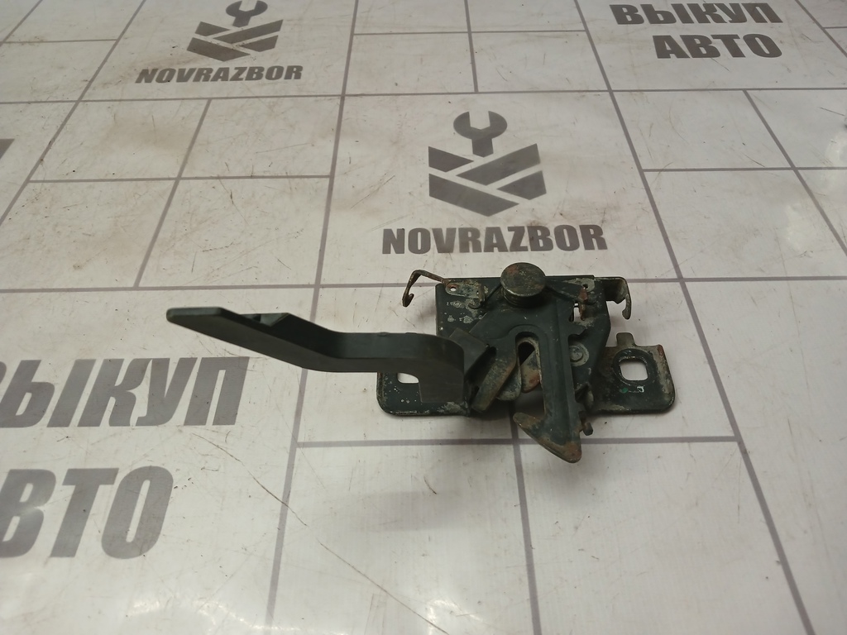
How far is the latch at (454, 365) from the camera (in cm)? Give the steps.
Opposite edges: (166, 311), (676, 397)
True span ≈ 23.5 cm
Apparent span = √((676 − 166)² + (397 − 311)²) = 517 px
Focal length ≈ 660 px
Depth = focal length × true span ÷ apparent span = 660 × 23.5 ÷ 517 = 30.0 cm
